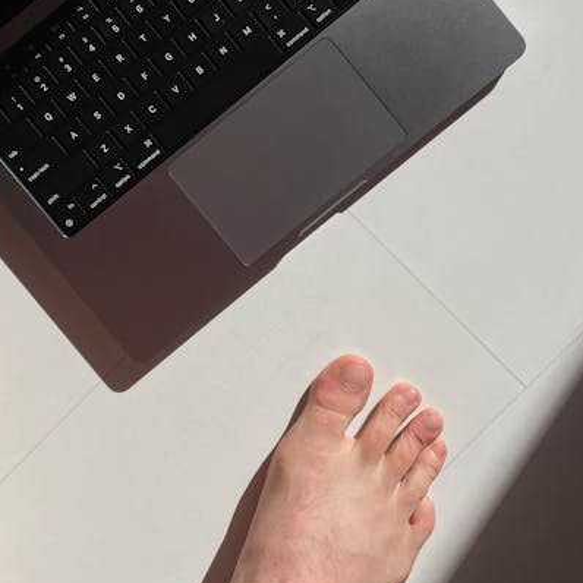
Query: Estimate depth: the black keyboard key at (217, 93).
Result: approximately 113.3 cm
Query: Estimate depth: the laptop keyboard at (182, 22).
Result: approximately 112.8 cm
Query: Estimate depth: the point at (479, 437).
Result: approximately 117.3 cm
